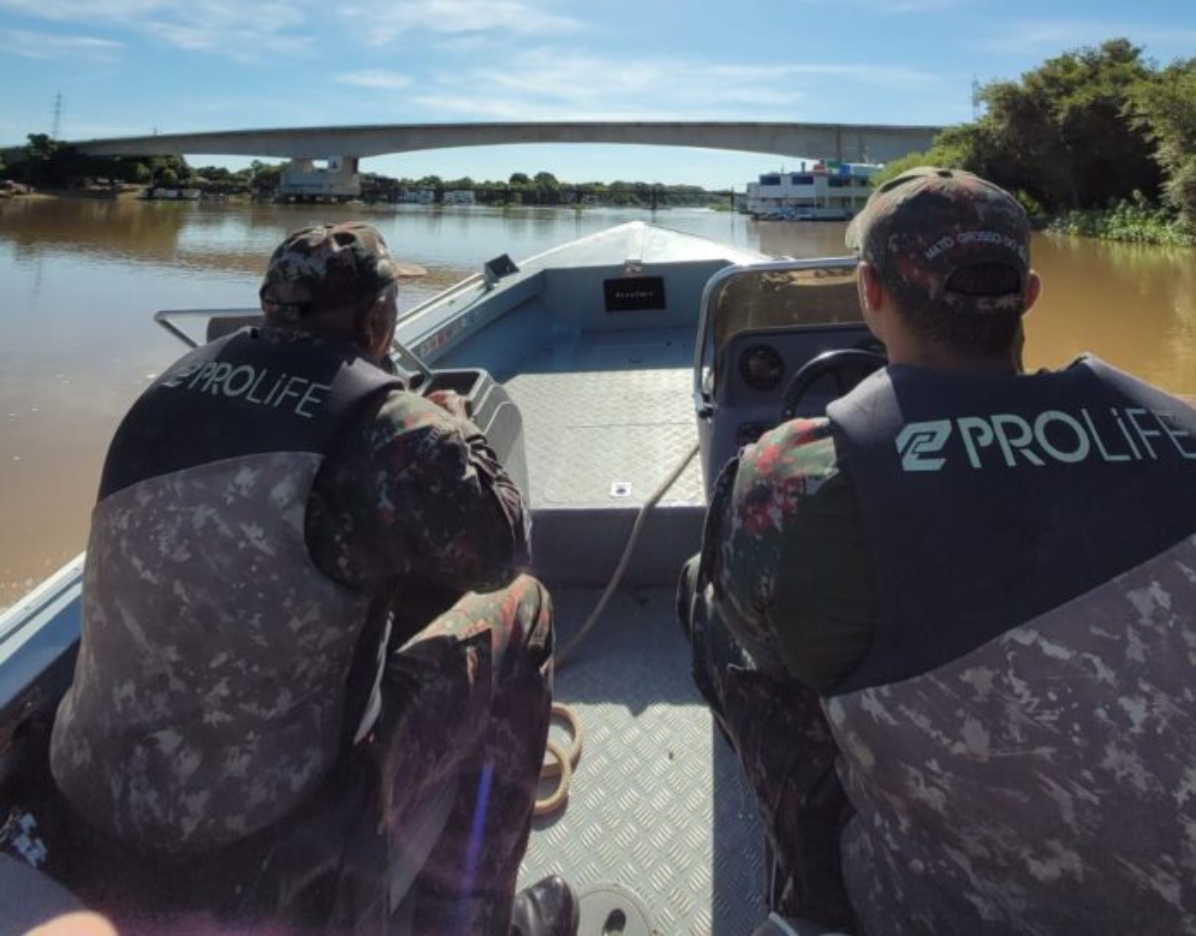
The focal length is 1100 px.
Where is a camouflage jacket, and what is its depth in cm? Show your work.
Position in the image: (258, 583)
Edges: (109, 830), (387, 376)
Apparent span = √((387 - 109)² + (830 - 376)²) = 532 px
Physical span ≈ 59.7 cm
Depth = focal length · physical span / apparent span = 1100 · 59.7 / 532 = 123.4 cm
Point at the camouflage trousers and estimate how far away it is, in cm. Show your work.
Position in the image: (774, 759)
Edges: (695, 557), (846, 928)
Apparent span = √((846 - 695)² + (928 - 557)²) = 401 px
Physical span ≈ 48.5 cm
Depth = focal length · physical span / apparent span = 1100 · 48.5 / 401 = 133.0 cm
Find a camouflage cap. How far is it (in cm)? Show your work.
Position in the image: (942, 237)
Edges: (853, 220), (1028, 255)
Apparent span = √((1028 - 853)² + (255 - 220)²) = 178 px
Physical span ≈ 18.9 cm
Depth = focal length · physical span / apparent span = 1100 · 18.9 / 178 = 116.8 cm
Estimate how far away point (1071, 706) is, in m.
0.99
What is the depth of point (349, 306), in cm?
138.7
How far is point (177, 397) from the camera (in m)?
1.28
